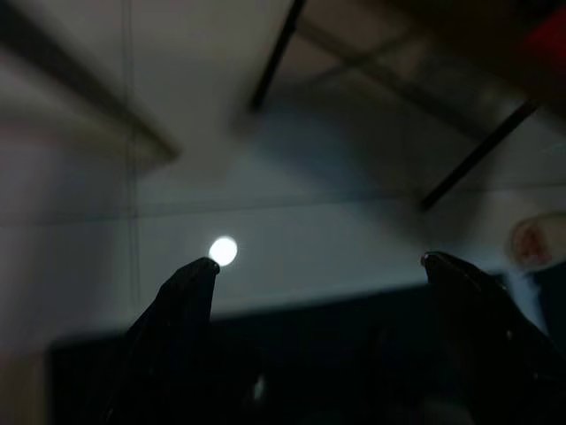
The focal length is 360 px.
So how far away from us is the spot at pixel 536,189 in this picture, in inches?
37.8 in
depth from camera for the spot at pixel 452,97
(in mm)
951 mm
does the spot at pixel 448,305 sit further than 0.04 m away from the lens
yes
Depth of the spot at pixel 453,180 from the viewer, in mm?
798 mm
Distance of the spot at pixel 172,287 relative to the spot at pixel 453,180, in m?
0.820 m
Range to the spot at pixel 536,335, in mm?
71 mm
